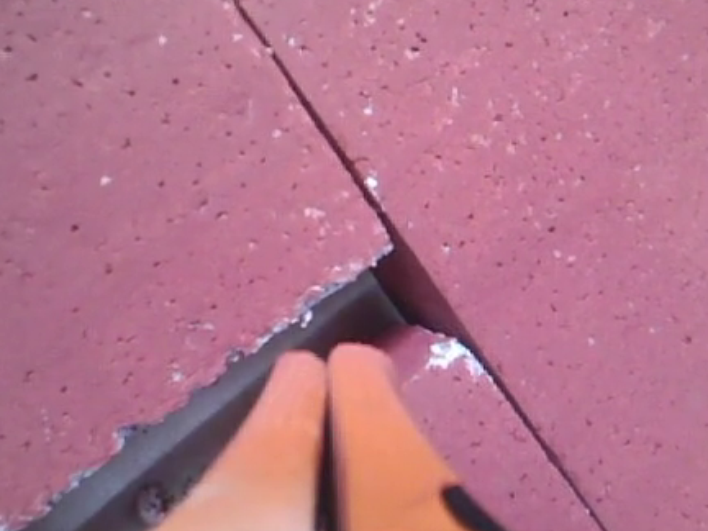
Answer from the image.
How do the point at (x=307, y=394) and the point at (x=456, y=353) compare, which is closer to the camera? the point at (x=307, y=394)
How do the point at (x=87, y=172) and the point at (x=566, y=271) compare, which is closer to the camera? the point at (x=87, y=172)
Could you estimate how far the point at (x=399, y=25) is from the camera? roughly 7.4 inches
